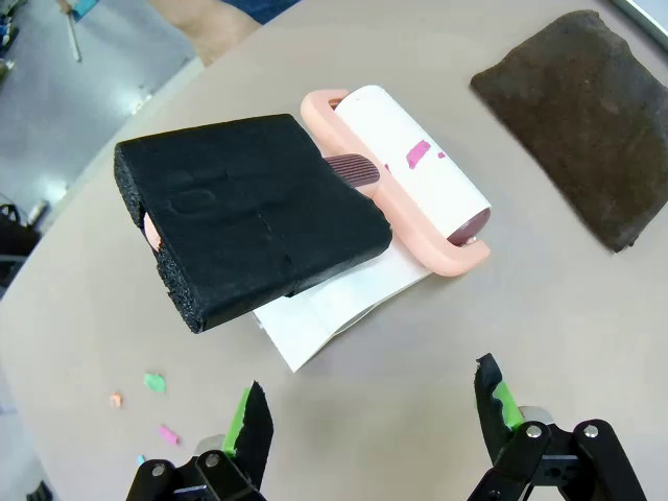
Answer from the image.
- camera distance pixel 572,191 minus the black foam handle seen at 249,220: 9 cm.
- camera distance pixel 437,73 minus pixel 544,341: 5 cm.
- camera distance pixel 373,30 minus pixel 503,162: 4 cm.
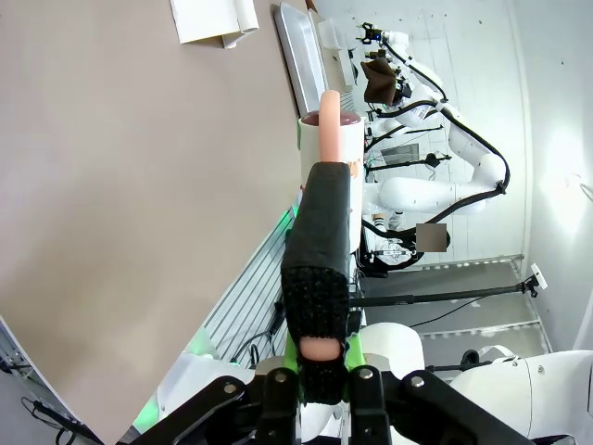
- camera distance pixel 541,70 minus the dark-sleeved brush handle seen at 320,251: 233 cm.
- camera distance pixel 522,321 minus pixel 208,424: 284 cm.
- camera distance pixel 477,16 minus pixel 97,174: 255 cm.
